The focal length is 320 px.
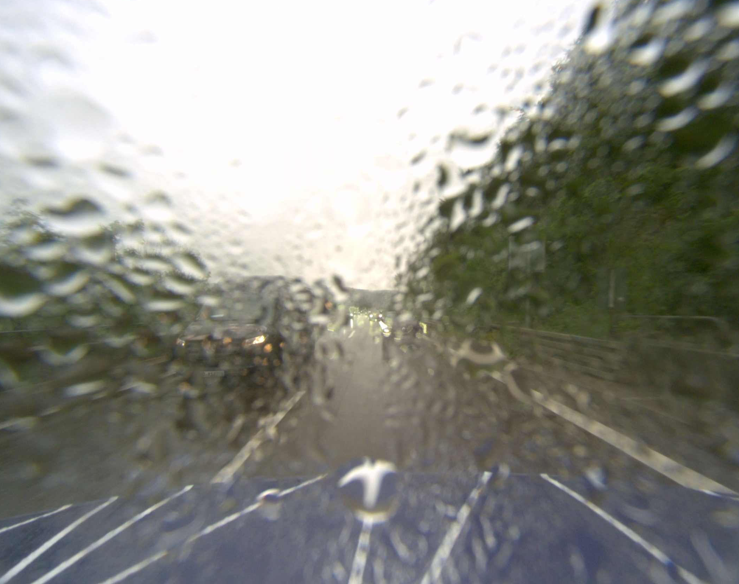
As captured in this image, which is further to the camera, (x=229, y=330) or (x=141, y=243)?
(x=141, y=243)

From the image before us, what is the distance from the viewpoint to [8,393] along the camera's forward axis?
6.15m

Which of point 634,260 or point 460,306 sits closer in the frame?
point 634,260

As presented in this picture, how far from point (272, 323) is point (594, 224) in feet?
49.3

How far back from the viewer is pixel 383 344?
14.0 m

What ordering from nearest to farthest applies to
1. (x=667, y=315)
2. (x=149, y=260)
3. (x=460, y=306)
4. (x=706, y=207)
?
(x=667, y=315) → (x=706, y=207) → (x=460, y=306) → (x=149, y=260)

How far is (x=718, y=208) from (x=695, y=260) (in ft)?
9.29

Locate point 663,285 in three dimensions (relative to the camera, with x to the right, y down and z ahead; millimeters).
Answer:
(8526, -175, 8957)

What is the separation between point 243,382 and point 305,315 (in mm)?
4315

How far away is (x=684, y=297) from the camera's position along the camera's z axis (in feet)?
28.1

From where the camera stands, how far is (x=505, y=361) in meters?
8.40

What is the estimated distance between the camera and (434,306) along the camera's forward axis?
111 feet

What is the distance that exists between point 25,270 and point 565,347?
20572mm

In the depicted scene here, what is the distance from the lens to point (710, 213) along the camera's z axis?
28.9 ft

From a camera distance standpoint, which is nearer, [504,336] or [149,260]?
[504,336]

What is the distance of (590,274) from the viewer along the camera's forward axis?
1333 cm

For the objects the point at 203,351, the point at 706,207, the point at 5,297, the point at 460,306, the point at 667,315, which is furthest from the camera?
the point at 460,306

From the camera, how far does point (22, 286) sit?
12.9 metres

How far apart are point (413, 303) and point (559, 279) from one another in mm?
29103

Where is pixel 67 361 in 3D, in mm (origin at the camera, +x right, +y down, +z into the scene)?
(-6794, 1583, 7355)

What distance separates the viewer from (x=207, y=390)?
6.77 metres

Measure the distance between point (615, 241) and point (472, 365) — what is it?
8947 mm

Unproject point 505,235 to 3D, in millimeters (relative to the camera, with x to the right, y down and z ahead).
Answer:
(10256, -4195, 23988)
